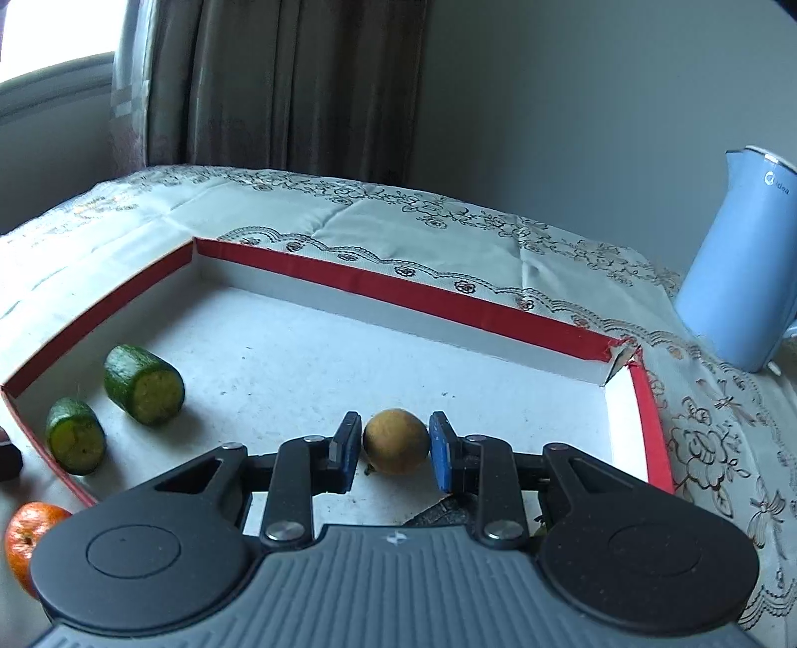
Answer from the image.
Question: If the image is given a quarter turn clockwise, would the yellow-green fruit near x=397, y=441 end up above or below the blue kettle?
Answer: Above.

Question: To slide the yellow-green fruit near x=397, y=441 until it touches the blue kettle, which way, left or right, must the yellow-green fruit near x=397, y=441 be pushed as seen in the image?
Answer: Right.

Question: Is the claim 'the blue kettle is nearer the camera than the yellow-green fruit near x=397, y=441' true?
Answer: No.

